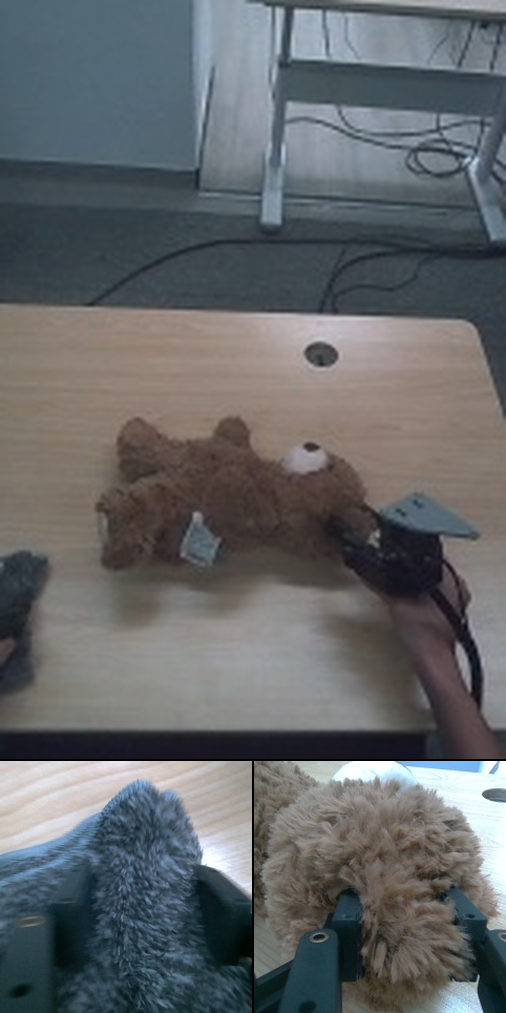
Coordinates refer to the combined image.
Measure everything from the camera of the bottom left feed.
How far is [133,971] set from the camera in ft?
0.270

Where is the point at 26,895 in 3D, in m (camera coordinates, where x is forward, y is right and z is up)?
(0.099, -0.043, -0.004)

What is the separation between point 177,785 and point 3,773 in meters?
0.112

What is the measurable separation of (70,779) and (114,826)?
0.067 metres

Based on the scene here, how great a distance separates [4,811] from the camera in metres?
0.137

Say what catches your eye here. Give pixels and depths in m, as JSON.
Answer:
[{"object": "grey cloth", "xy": [144, 891], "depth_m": 0.091}]

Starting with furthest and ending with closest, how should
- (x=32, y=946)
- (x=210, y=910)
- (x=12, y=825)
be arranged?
(x=12, y=825)
(x=210, y=910)
(x=32, y=946)

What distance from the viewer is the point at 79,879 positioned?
0.279ft

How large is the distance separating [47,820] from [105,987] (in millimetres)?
99

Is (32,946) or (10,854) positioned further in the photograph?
(10,854)

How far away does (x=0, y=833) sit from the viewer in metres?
0.132

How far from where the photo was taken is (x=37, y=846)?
11.5 cm

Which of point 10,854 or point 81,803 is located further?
point 81,803

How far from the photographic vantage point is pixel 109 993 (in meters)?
0.082

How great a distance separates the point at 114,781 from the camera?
5.56 inches

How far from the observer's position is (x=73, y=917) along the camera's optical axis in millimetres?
71

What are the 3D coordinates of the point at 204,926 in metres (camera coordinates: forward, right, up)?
(0.086, 0.030, -0.015)

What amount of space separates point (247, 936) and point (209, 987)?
23 millimetres
